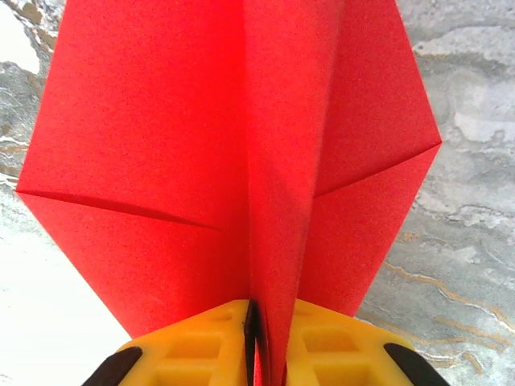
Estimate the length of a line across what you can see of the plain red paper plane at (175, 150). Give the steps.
Physical size ≈ 9.2 cm
Edges: (39, 114), (407, 212)
Size in the image = √((407 - 39)² + (212 - 114)²) = 381 px
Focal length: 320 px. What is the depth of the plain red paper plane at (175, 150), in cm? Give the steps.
Depth = focal length × physical size / size in the image = 320 × 9.2 / 381 = 7.7 cm
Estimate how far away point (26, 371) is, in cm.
10.9
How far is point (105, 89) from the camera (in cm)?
7.3
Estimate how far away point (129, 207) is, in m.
0.077
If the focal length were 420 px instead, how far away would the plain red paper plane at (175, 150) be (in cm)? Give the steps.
Depth = focal length × physical size / size in the image = 420 × 9.2 / 381 = 10.1 cm
